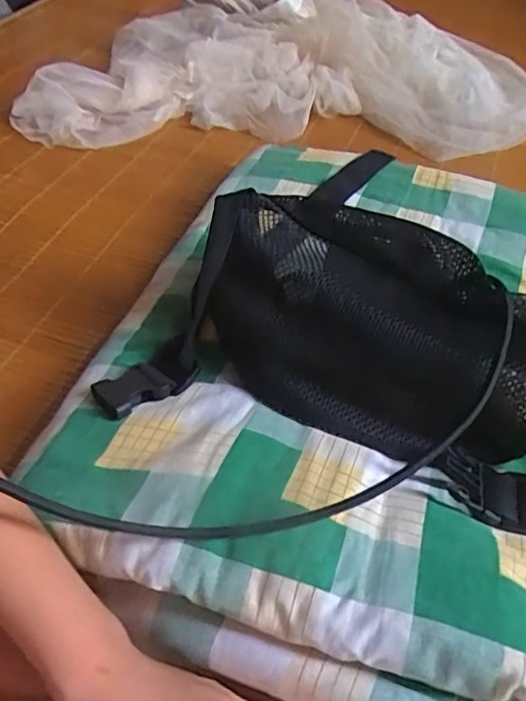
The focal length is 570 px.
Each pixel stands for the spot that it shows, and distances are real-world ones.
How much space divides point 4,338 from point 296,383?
29.4 cm

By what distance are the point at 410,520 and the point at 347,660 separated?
0.082 m

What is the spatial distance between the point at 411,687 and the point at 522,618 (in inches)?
2.43

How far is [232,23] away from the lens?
3.098 feet

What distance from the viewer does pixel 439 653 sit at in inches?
10.08

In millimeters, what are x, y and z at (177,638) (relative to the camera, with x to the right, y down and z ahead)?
(-45, 151, 305)

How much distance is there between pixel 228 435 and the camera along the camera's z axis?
1.170 feet

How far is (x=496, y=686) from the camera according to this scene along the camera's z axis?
9.68 inches

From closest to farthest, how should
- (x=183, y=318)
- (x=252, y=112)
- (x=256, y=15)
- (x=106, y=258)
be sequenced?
1. (x=183, y=318)
2. (x=106, y=258)
3. (x=252, y=112)
4. (x=256, y=15)

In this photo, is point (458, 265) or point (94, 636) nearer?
point (94, 636)

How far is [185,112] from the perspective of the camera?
2.692ft

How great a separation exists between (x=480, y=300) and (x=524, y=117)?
1.500 ft

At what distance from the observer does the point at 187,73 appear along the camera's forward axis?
2.716ft

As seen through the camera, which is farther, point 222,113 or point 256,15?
point 256,15

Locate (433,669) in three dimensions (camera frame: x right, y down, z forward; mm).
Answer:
(76, 142, 257)

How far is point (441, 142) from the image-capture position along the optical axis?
730 millimetres

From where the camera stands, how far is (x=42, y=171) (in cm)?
71.6

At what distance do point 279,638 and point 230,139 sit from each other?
26.65 inches

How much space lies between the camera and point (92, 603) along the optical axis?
292mm

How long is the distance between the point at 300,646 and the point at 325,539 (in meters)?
0.051

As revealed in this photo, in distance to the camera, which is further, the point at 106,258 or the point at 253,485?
the point at 106,258

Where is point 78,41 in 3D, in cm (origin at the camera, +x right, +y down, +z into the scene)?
(-37.4, -62.8, 113.2)

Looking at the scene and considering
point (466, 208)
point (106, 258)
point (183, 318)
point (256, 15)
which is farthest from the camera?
point (256, 15)
